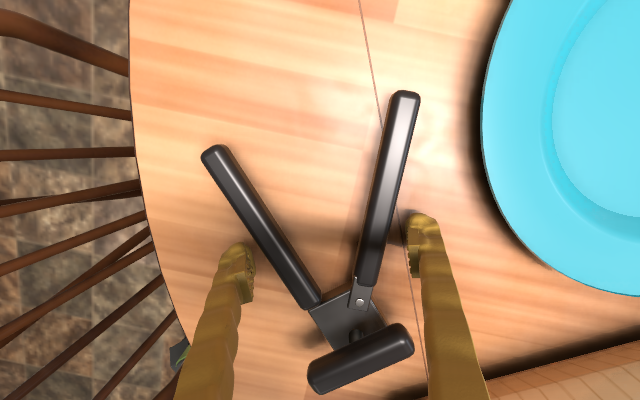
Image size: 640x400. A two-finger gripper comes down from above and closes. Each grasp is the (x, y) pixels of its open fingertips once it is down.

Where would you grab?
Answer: [[304, 360], [417, 310]]

